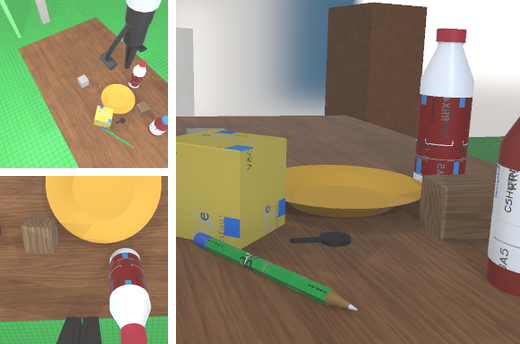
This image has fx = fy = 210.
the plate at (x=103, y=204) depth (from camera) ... 0.309 metres
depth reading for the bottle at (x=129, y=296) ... 0.251 metres
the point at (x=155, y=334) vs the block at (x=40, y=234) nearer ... the block at (x=40, y=234)
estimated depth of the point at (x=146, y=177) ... 0.274 metres
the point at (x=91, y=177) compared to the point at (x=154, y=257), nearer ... the point at (x=91, y=177)
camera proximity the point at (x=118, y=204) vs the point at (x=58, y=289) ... the point at (x=118, y=204)
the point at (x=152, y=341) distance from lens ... 1.679 metres
